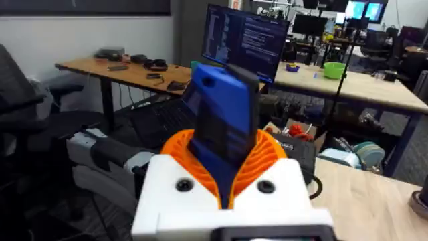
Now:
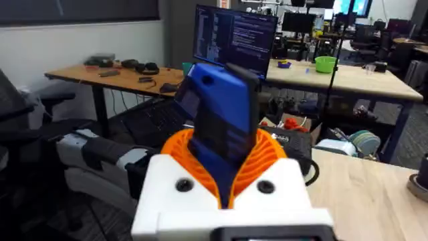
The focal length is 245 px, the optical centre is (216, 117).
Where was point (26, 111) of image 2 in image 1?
[36, 102]
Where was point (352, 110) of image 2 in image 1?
[358, 118]
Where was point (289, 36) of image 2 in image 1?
[299, 38]
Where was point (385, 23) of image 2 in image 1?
[398, 30]
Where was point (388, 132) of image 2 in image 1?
[394, 143]
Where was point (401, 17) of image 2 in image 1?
[415, 25]
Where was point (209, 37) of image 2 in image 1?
[219, 37]
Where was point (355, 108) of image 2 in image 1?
[361, 116]
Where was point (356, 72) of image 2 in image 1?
[365, 80]
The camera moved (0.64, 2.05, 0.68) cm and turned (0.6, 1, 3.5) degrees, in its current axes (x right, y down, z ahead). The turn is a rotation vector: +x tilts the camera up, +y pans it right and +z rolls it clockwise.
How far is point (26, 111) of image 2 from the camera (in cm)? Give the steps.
Same point in image 1: (36, 102)
Lens distortion: small
With the camera's turn undone = (36, 102) rotated by (-0.6, -1, -3.5) degrees = (29, 116)
Parallax in y = 116 - 111 = 5 px, too small to triangulate
Depth by eye: about 110.8 cm
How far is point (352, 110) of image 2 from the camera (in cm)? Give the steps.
Same point in image 1: (358, 118)
Lens distortion: small
With the camera's turn undone = (358, 118) rotated by (-0.6, -1, -3.5) degrees = (352, 112)
Parallax in y = 112 - 110 = 2 px, too small to triangulate
Depth by eye: about 242.7 cm
